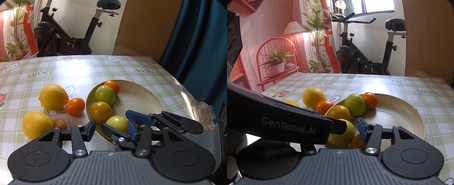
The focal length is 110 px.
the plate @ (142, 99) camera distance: 0.28 m
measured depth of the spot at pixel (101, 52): 1.29 m
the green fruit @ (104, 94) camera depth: 0.22 m
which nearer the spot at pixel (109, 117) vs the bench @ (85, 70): the spot at pixel (109, 117)
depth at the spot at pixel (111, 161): 0.05 m
